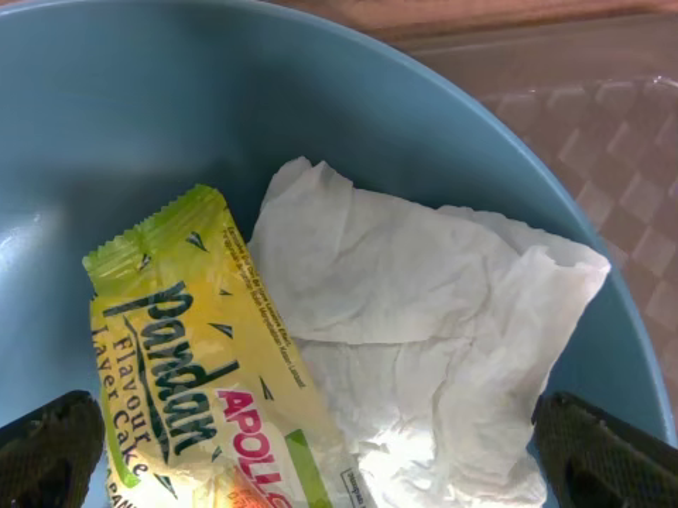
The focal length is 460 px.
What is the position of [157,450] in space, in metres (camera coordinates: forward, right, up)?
(0.103, -0.042, -0.045)

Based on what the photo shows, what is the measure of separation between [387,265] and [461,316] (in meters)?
0.021

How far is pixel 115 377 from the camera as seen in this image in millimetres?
110

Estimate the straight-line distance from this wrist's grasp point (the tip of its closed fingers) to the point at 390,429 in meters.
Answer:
0.021

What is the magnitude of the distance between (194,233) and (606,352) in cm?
9.6

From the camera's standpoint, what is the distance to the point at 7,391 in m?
0.118

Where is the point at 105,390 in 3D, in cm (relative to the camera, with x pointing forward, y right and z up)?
(11.0, -5.8, -3.4)

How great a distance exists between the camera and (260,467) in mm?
100

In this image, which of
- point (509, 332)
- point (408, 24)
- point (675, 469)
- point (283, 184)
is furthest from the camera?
point (408, 24)

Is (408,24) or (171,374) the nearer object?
(171,374)

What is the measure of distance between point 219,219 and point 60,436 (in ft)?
0.182

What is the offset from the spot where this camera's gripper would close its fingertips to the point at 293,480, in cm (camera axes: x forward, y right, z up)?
(0.4, -0.4, -1.5)

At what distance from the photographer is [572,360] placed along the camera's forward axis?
10.4cm

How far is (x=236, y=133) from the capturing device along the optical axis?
0.111 metres

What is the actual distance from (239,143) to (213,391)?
60mm

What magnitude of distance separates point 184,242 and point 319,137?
0.137ft

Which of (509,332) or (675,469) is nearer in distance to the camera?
(675,469)

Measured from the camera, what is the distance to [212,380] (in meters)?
0.105

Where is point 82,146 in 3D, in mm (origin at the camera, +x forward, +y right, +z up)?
(104, -60, 25)

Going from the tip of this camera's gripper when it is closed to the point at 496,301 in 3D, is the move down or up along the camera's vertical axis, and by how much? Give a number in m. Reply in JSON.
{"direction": "up", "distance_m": 0.024}

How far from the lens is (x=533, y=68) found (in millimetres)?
151

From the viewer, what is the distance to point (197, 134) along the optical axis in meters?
0.110

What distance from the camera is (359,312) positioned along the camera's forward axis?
0.361 ft

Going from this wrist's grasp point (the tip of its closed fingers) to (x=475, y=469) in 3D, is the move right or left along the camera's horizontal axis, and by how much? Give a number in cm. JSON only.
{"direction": "right", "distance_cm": 3.5}

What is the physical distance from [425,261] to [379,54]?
0.046 meters

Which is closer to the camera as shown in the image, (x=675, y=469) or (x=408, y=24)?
(x=675, y=469)

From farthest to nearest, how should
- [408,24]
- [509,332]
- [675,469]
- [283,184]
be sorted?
[408,24] → [283,184] → [509,332] → [675,469]
